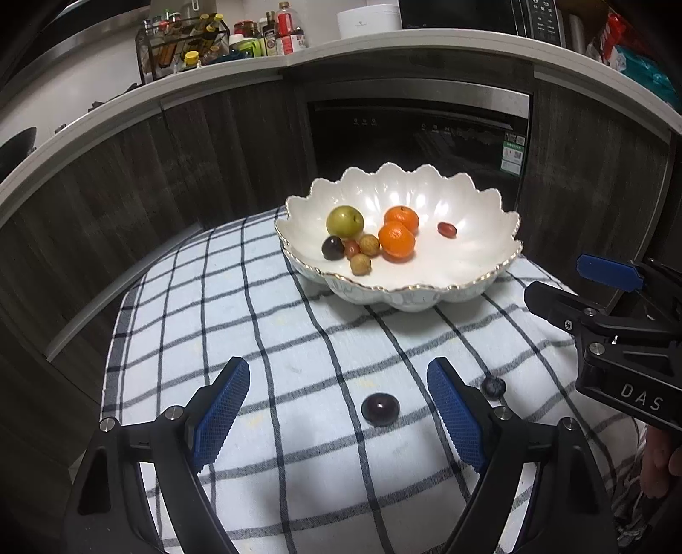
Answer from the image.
Comparing the spot at (348, 431) and the checked cloth near (255, 307), the smaller distance from the camera belongs to the spot at (348, 431).
The depth of the dark grape near (380, 409) is 17.1 cm.
The camera depth at the red grape near (447, 229) is 32.1 cm.
Comparing the green fruit near (345, 222) and the blueberry near (493, 387), the more distant object is the green fruit.
Of the spot at (471, 331) and the dark plum near (333, 247), the camera is closer to the spot at (471, 331).
The white scalloped bowl near (469, 272) and the checked cloth near (255, 307) sit about 24.5 cm from each other.
distance from the dark grape near (380, 409) to the dark plum near (333, 247) is roughly 19.6 cm
Of the pair the spot at (352, 263) and the spot at (279, 216), the one farther out is the spot at (279, 216).
